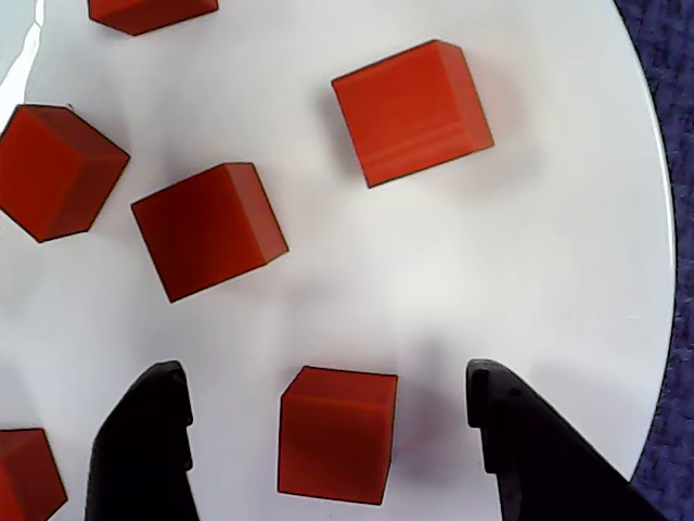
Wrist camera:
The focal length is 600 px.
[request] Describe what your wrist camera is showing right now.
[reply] I'm looking down at several red cubes spread over a white, round-edged surface, with one of them between my two black gripper fingers. Some cubes are cut off by the edges of the view. A dark blue, textured surface shows along the right side.
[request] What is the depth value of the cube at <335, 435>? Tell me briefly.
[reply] Depth: 0.114 m.
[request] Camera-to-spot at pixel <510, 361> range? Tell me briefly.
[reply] Approximately 0.129 m.
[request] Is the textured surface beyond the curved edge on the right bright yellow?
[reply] No, it's dark blue.
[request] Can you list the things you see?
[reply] I see red cubes, a white round-edged surface, a dark blue textured surface and my black gripper fingers.
